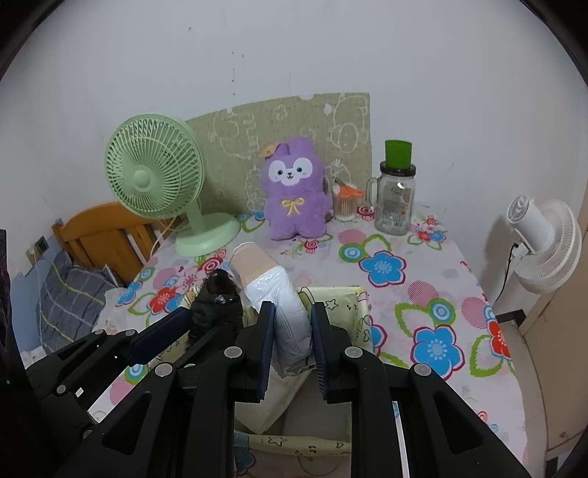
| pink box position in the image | Not in the image |
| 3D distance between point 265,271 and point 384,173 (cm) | 34 |
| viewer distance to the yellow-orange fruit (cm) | Yellow-orange fruit not visible |
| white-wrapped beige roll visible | Yes |
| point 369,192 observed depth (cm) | 51 |
